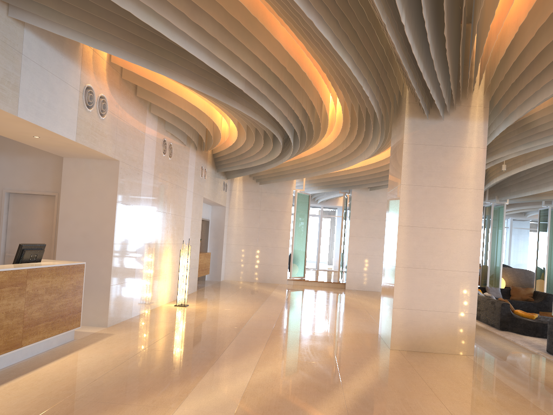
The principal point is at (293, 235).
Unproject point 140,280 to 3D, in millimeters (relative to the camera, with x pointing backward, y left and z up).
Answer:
(-8723, 2786, -829)

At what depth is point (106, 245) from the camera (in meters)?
7.45

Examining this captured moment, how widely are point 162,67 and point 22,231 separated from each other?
3889 millimetres

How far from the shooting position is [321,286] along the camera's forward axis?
17.2 metres

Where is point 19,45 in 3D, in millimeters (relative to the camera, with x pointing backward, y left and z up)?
(-4835, 2760, 1912)

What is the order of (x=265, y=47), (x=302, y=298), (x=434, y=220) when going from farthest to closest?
(x=302, y=298), (x=434, y=220), (x=265, y=47)

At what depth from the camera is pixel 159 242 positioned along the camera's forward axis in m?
9.69

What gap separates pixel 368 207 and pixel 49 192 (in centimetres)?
1124

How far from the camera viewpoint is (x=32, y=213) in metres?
7.81

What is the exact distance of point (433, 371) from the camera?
6.08 m

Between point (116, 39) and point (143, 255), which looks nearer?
point (116, 39)

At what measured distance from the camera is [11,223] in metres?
7.83

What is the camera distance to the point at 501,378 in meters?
5.96

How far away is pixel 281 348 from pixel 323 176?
1067 centimetres

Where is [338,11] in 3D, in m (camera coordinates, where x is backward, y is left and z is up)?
(-4.61, -0.44, 2.15)

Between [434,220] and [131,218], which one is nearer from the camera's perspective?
[434,220]

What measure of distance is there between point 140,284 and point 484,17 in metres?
6.87

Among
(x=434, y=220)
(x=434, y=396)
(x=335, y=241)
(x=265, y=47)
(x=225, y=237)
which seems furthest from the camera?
(x=335, y=241)

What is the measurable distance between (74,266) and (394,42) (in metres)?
4.74

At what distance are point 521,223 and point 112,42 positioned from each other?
23.2 metres

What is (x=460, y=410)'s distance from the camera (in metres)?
4.62

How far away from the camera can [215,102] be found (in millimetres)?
8295

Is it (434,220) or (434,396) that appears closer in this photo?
(434,396)
